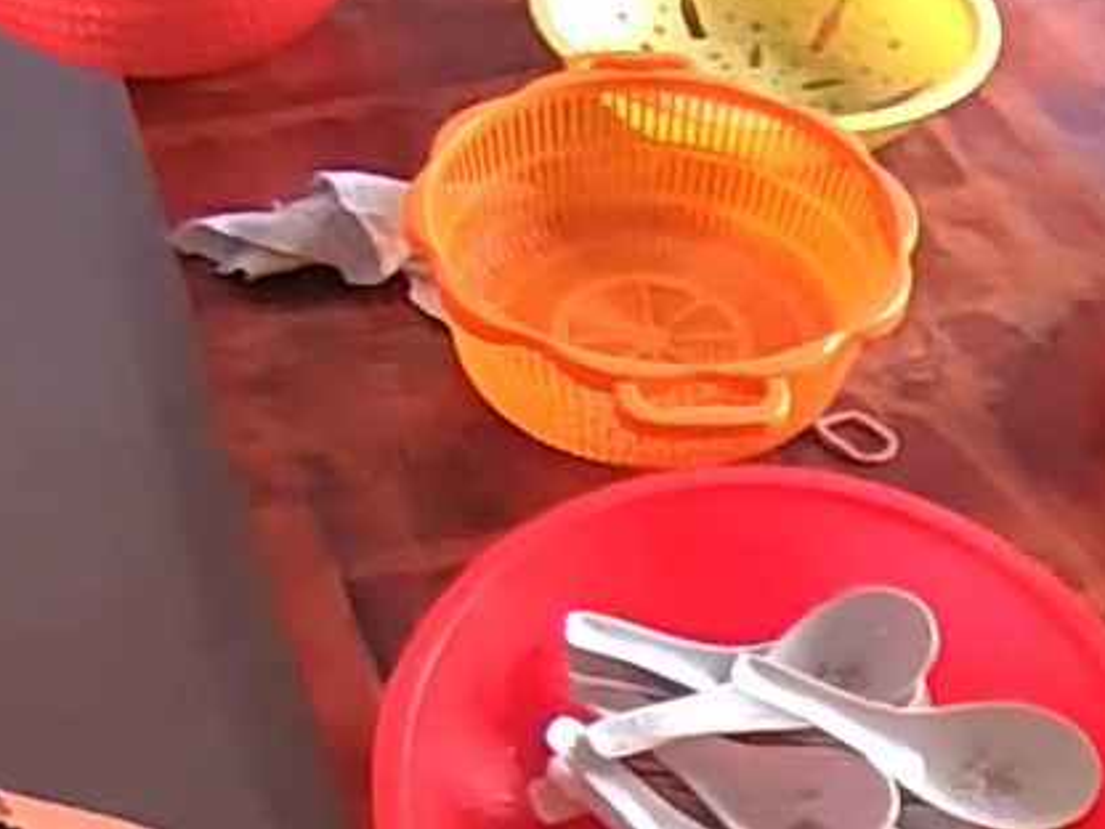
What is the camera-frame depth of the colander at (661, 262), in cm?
71.2
